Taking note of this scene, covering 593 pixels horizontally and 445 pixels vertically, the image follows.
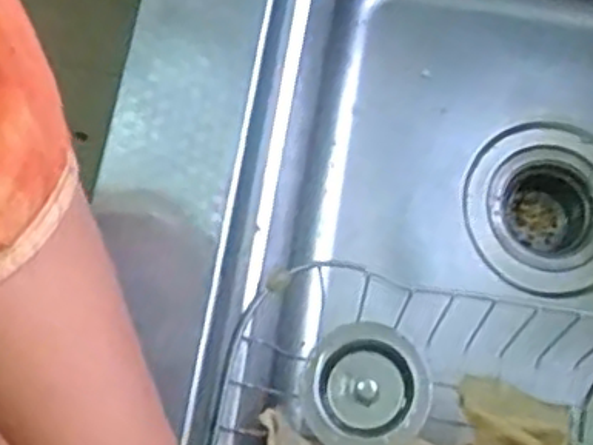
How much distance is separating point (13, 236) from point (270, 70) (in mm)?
312

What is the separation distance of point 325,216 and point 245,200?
22.0 centimetres

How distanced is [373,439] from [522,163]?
317 millimetres

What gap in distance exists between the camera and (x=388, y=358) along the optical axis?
1.924 ft

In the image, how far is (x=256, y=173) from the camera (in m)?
0.542

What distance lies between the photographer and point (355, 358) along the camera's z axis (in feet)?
1.924

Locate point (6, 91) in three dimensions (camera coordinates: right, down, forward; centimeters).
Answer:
(-8.9, -4.0, 27.2)

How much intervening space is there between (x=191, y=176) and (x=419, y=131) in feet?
1.072

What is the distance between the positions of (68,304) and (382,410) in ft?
1.085

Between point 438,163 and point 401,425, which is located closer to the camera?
point 401,425

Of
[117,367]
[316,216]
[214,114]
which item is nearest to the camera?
[117,367]

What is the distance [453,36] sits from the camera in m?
0.821

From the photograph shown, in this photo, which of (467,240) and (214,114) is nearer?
(214,114)

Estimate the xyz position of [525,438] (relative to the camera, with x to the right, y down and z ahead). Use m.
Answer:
(0.148, 0.139, 0.561)

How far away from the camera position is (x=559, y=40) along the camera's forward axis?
794mm

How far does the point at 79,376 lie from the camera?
0.287 m

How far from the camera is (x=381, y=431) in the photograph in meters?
0.575

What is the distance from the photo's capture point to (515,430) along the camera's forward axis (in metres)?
0.562

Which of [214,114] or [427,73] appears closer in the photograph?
[214,114]

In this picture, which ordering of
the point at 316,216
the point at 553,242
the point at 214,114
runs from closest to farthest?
1. the point at 214,114
2. the point at 316,216
3. the point at 553,242

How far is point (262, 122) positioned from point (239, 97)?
21 millimetres

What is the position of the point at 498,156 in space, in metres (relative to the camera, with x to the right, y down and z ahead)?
(0.179, -0.059, 0.764)

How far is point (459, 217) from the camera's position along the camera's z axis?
0.750m
